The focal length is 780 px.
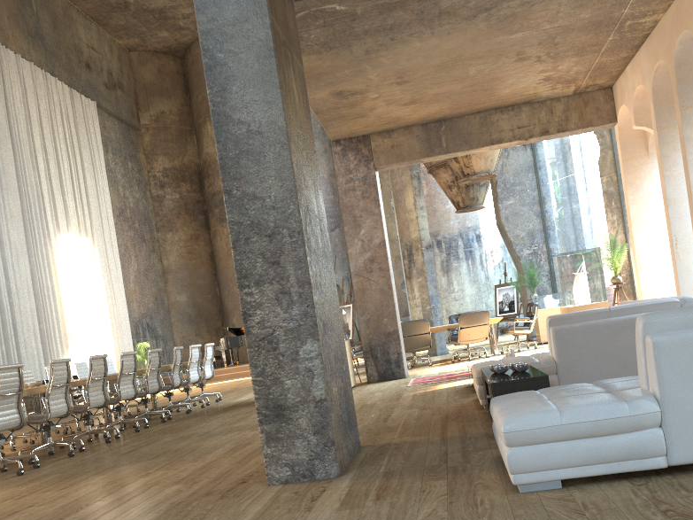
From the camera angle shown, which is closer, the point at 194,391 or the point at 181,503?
the point at 181,503

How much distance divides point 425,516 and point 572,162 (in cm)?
2721

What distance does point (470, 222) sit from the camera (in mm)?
25693

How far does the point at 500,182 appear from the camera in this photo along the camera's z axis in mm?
18544

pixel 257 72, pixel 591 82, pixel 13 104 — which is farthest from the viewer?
pixel 13 104

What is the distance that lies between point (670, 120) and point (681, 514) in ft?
27.0

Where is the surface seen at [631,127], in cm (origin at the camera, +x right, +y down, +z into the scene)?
(422, -194, 1199)

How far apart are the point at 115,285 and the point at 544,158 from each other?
15008 mm

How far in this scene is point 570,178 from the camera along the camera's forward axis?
27951 millimetres

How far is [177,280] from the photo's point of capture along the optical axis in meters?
27.1

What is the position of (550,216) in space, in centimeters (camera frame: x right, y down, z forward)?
(672, -139, 2618)

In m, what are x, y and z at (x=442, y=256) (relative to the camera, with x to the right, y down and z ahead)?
(3.09, -0.09, 25.53)

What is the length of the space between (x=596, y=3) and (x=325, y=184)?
62.0 feet

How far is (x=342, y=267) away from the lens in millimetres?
27076

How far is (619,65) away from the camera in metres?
11.0

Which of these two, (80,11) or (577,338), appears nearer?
(577,338)

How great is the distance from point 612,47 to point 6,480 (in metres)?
8.55

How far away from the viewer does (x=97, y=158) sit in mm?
22837

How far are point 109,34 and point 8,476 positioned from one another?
71.3ft

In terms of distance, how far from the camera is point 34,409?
30.1ft

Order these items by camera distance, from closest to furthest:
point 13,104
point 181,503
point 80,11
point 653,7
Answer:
point 181,503
point 653,7
point 13,104
point 80,11

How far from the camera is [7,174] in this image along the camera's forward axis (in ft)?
57.8
